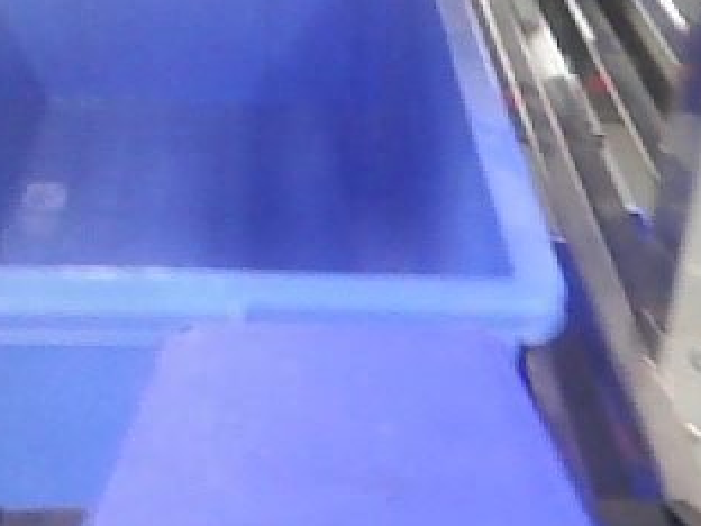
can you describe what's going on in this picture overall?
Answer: it's a blurry close-up looking down into a blue plastic container with its rim running across the middle. a flat purplish-blue shape sticks up from the bottom edge in front of it. on the right there are some out-of-focus metallic rails or bars running diagonally.
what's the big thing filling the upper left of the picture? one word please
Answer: bin
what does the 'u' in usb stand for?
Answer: universal
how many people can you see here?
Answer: none, there aren't any people in view
Need depth of the surface at column 459, row 293 from the camera. [cm]
Answer: 39.8 centimetres
In this picture, how far from the camera is the blue bin at column 106, row 113 in cm?
Answer: 81.8 centimetres
Which has the lower depth value, the surface at column 365, row 59 or the surface at column 99, row 437?
Answer: the surface at column 99, row 437
